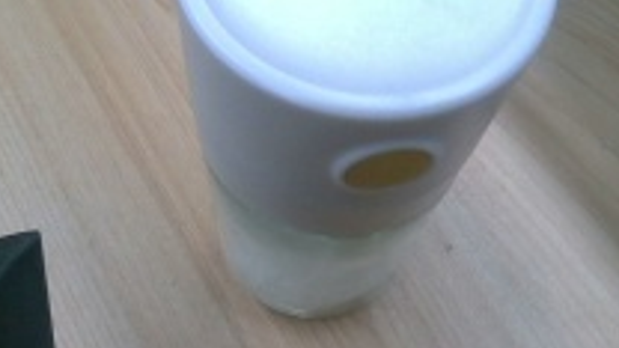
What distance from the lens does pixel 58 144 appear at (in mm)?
254

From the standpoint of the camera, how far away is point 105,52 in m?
0.28

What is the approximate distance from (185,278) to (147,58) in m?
0.10

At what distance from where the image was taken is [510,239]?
25.2 cm

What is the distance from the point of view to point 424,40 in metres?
0.11

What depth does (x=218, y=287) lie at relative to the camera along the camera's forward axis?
23.5 centimetres

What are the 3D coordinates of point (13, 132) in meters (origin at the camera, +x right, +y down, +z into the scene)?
(-0.118, -0.017, 0.254)

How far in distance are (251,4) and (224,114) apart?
0.02 metres

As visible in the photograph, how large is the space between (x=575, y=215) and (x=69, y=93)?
0.687 feet

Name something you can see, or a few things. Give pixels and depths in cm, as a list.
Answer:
- shaker [364, 46]: 11.0 cm

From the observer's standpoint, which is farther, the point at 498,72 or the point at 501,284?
the point at 501,284

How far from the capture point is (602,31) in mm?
299

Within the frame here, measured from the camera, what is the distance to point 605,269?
0.25 meters

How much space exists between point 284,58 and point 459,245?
16.1 cm

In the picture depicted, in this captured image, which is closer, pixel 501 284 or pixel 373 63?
pixel 373 63

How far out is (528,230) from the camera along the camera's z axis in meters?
0.25

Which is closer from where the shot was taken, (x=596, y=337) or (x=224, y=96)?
(x=224, y=96)

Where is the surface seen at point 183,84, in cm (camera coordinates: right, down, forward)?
(-5.3, -3.7, 27.1)
